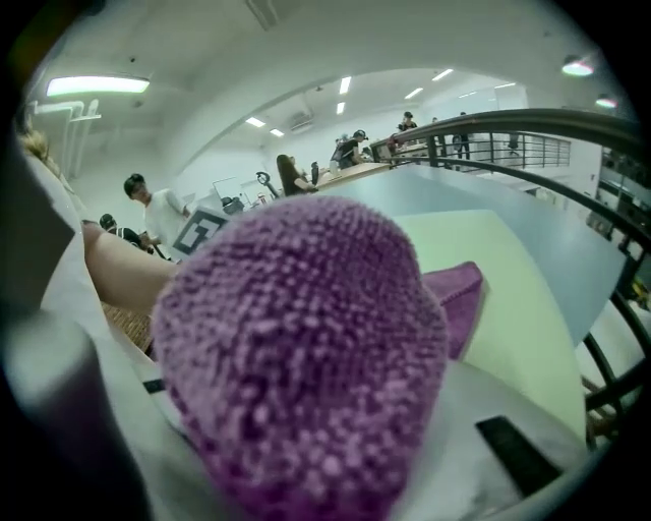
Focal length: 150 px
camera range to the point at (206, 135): 188.7 centimeters
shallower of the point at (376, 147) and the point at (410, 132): the point at (410, 132)
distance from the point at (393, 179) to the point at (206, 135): 320.3 centimeters
